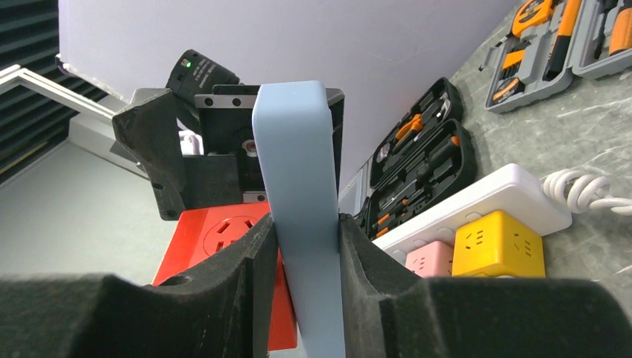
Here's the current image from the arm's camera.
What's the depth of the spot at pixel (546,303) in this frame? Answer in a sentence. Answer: Measured from the camera, the spot at pixel (546,303) is 3.1cm away.
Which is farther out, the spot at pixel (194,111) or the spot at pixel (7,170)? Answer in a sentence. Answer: Between the spot at pixel (194,111) and the spot at pixel (7,170), the greater distance from the camera belongs to the spot at pixel (7,170).
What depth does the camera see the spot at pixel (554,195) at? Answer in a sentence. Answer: Relative to the camera, the spot at pixel (554,195) sits at a depth of 27.8cm.
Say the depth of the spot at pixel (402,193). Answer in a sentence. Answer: Seen from the camera, the spot at pixel (402,193) lies at a depth of 58.3cm.
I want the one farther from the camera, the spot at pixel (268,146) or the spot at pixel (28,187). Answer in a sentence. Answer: Between the spot at pixel (268,146) and the spot at pixel (28,187), the greater distance from the camera belongs to the spot at pixel (28,187).
